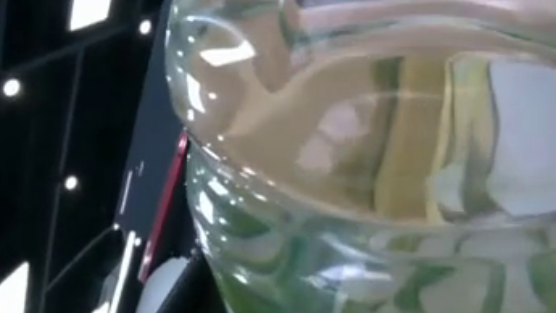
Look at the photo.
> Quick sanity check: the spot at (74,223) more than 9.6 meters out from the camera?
no
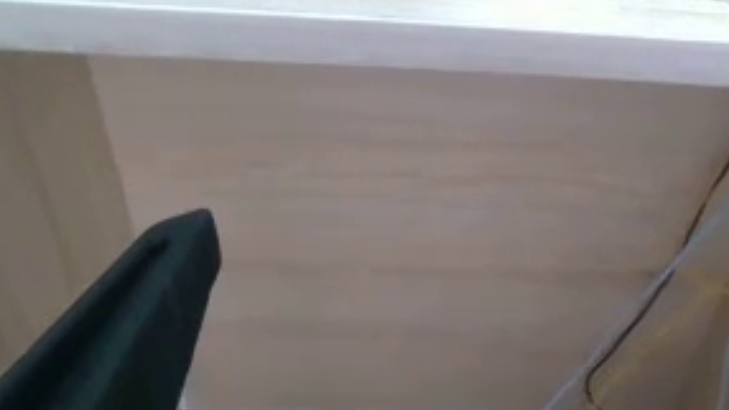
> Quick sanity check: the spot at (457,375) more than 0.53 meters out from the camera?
yes
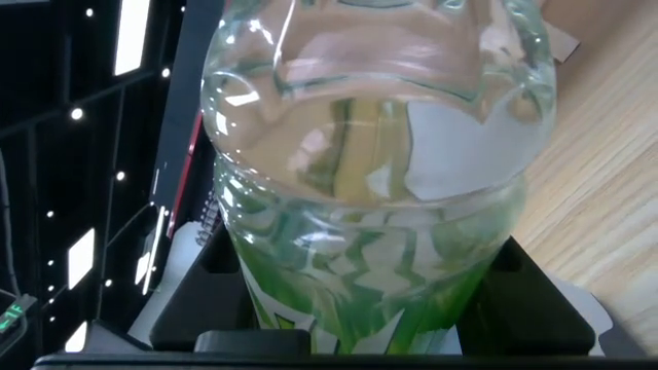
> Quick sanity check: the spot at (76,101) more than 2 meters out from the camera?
yes
